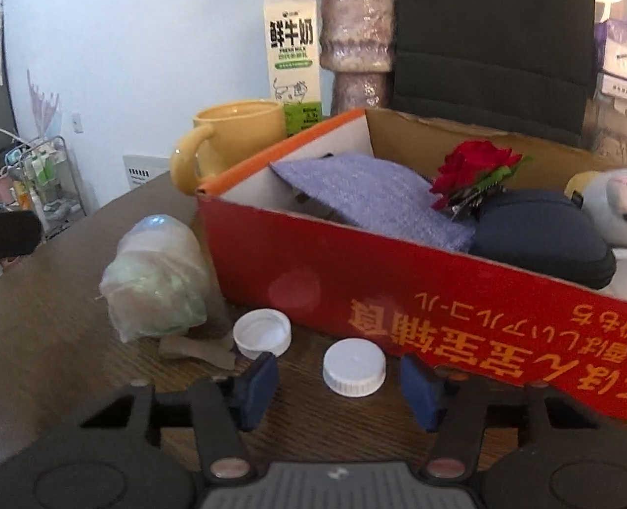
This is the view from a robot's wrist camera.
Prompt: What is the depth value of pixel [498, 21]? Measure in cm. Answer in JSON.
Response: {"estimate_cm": 34.0}

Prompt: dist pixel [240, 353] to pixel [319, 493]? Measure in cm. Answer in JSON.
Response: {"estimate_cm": 14.1}

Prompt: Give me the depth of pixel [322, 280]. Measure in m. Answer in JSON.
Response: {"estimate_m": 0.168}

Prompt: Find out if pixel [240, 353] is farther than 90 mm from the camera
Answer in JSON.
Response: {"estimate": true}

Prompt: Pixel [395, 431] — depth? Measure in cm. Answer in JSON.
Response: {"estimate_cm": 14.4}

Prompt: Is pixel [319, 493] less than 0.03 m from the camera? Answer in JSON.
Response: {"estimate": false}

